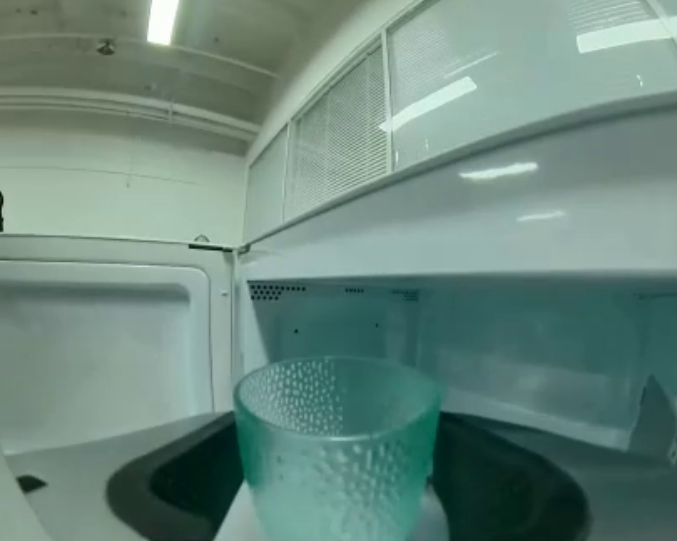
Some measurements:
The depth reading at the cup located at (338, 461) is 6 centimetres.
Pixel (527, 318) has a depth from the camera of 26 centimetres.
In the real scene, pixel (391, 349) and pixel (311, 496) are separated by 32 centimetres, point to point.
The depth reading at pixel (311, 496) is 6 centimetres.
